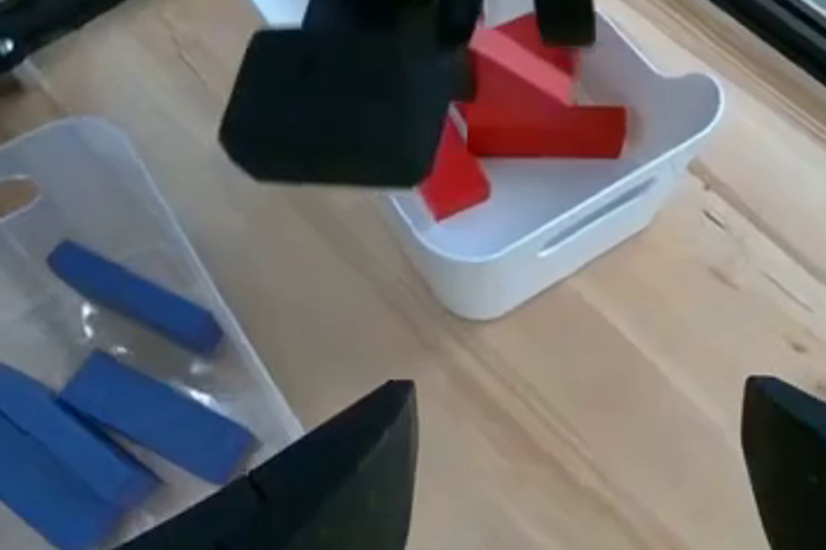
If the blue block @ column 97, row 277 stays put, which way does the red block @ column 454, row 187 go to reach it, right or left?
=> left
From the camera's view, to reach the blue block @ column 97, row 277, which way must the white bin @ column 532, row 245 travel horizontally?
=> left
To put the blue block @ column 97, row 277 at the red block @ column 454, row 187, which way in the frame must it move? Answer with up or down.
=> up
